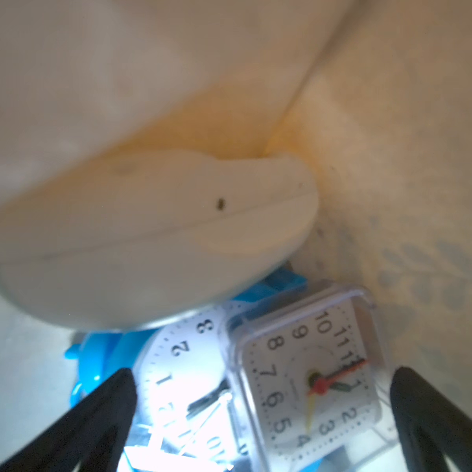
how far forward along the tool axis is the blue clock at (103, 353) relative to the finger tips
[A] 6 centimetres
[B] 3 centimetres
[B]
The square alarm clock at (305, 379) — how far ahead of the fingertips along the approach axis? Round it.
1 centimetre
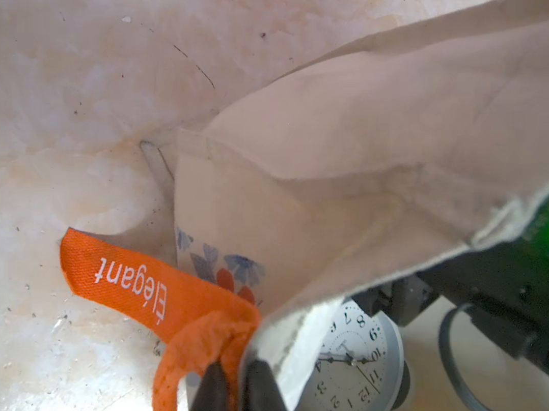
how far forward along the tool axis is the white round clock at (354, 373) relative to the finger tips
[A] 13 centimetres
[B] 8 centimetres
[A]
